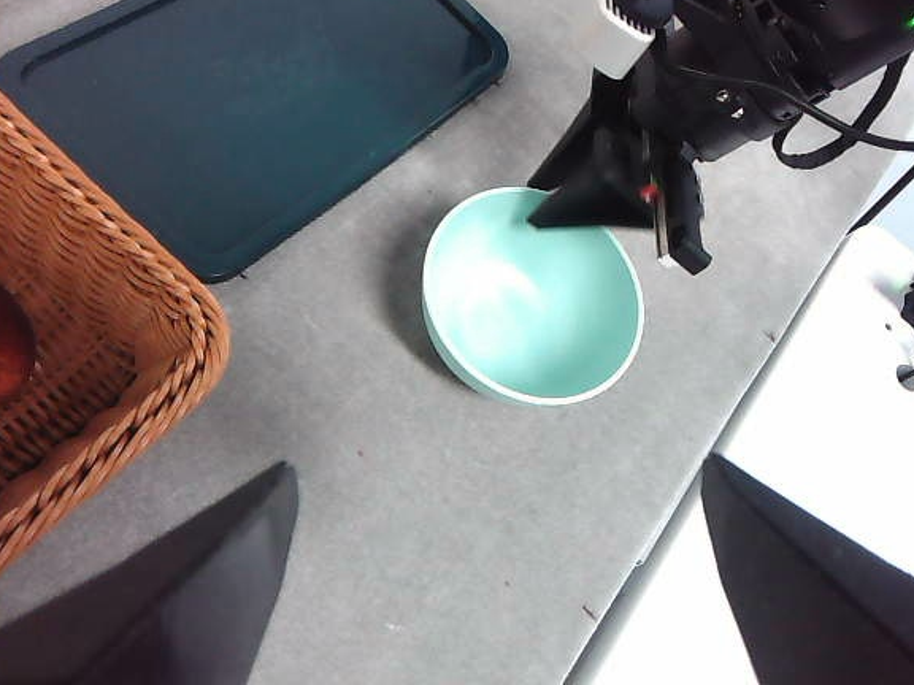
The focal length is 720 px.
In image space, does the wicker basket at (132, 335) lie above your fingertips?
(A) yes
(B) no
A
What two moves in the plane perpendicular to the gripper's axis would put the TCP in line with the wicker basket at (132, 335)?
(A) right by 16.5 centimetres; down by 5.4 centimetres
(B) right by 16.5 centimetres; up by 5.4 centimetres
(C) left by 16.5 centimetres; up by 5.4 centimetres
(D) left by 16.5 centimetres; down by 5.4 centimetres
D
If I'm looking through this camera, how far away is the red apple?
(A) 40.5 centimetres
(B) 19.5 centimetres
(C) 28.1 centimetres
C
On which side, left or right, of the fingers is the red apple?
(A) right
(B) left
B
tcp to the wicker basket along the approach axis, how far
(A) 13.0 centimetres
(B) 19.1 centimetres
B
